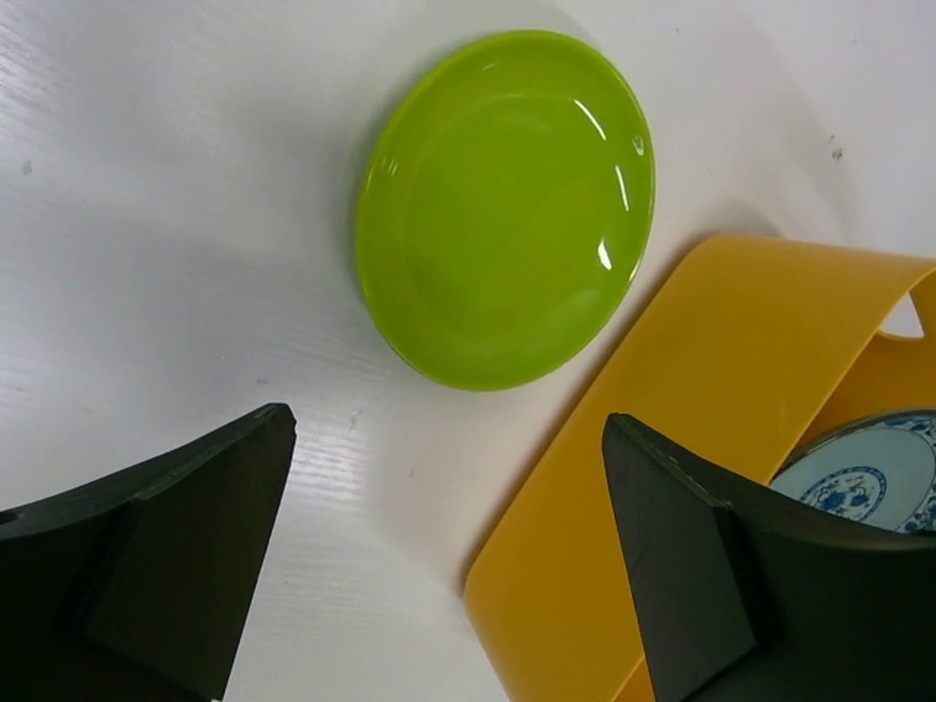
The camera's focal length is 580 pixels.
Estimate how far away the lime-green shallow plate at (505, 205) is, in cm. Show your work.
True size ≈ 14.7 cm
Edges: (437, 379), (573, 40)
Size in the image = √((573 − 437)² + (379 − 40)²) = 365 px
Distance = focal length × true size / size in the image = 580 × 14.7 / 365 = 23.4 cm
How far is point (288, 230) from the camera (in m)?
0.208
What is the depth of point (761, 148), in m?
0.324
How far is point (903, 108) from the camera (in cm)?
38.2
